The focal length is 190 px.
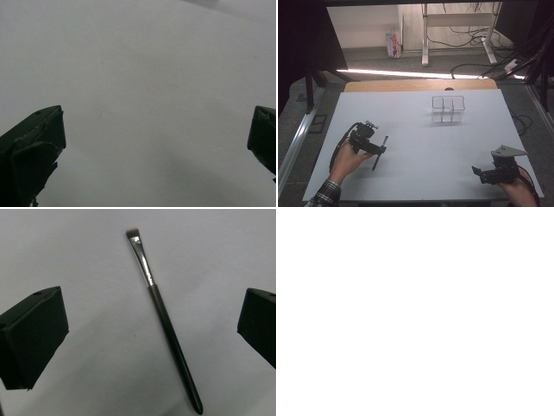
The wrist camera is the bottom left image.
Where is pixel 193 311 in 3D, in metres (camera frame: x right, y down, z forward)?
(0.043, -0.001, 0.145)

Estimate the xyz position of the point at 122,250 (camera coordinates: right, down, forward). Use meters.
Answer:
(-0.012, -0.048, 0.146)

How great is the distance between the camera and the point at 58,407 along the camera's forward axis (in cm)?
13.7

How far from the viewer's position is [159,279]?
0.478 ft

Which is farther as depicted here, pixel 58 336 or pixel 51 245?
pixel 51 245

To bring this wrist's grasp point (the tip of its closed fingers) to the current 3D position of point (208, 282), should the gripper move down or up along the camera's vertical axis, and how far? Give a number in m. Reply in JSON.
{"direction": "up", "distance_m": 0.019}

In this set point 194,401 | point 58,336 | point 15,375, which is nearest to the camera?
point 15,375

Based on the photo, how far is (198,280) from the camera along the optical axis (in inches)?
5.77

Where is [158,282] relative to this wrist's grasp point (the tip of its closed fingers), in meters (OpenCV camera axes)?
(0.009, -0.019, 0.038)

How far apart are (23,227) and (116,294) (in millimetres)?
88

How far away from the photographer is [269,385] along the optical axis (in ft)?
0.47

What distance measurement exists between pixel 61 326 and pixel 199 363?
0.10m

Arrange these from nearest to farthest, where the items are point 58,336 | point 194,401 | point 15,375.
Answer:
point 15,375
point 58,336
point 194,401

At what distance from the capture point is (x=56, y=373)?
13.8cm

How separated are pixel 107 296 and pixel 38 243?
0.07 metres

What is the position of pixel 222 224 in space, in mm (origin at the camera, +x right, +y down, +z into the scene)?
(69, -71, 150)

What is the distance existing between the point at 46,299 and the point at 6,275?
92 mm

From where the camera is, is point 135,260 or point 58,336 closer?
point 58,336

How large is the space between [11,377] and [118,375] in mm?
86

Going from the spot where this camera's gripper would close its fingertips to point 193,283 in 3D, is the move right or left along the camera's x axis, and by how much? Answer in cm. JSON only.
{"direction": "right", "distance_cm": 3.7}

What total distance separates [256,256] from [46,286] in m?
0.17

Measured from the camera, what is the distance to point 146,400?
0.14 m

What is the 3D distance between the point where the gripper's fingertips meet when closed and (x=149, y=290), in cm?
3.9

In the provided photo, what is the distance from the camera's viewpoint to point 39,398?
0.14m

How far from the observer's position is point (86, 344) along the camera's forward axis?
0.14 metres

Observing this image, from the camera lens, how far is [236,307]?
146 mm

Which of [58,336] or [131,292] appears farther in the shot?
[131,292]
